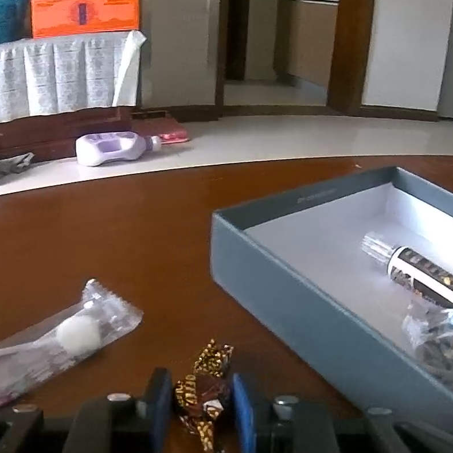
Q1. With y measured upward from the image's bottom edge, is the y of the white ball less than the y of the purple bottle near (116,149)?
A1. yes

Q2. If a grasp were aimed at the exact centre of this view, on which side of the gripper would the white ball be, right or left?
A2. left

